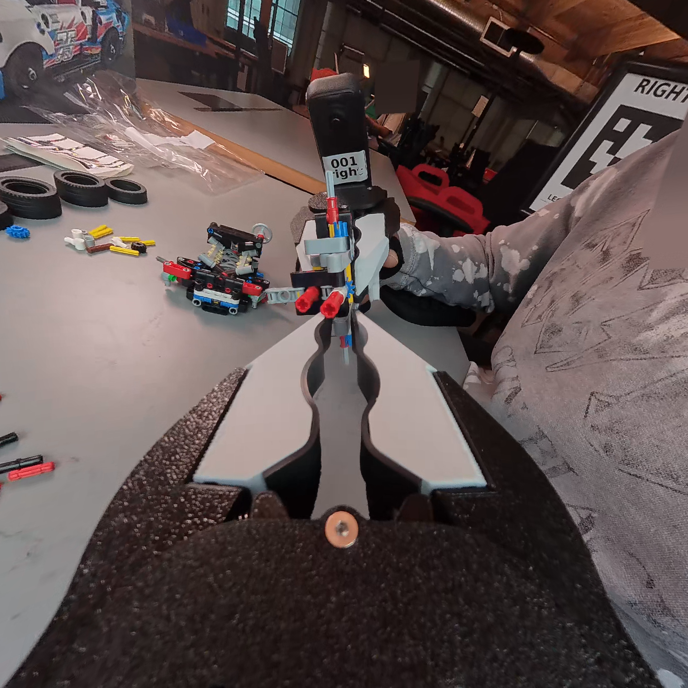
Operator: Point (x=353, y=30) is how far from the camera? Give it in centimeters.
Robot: Roughly 448.1 cm
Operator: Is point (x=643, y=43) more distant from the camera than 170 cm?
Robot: Yes
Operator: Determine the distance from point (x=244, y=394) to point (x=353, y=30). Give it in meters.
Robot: Roughly 6.565 m
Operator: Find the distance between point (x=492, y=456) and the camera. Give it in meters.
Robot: Roughly 0.069 m
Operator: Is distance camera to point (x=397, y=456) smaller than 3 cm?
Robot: No
